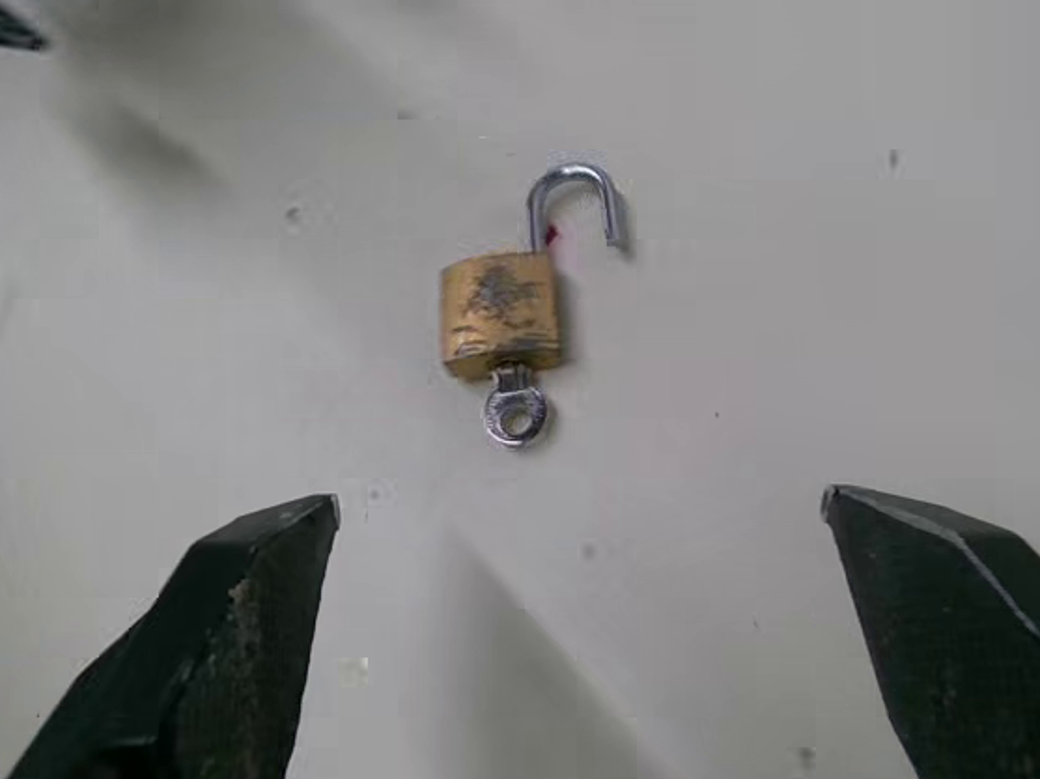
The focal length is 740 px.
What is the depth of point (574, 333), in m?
0.148
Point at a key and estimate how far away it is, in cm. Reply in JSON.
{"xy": [518, 410], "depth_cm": 14.4}
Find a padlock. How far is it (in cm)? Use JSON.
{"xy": [501, 314], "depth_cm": 14.2}
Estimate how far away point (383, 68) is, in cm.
18.6
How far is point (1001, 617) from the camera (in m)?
0.066
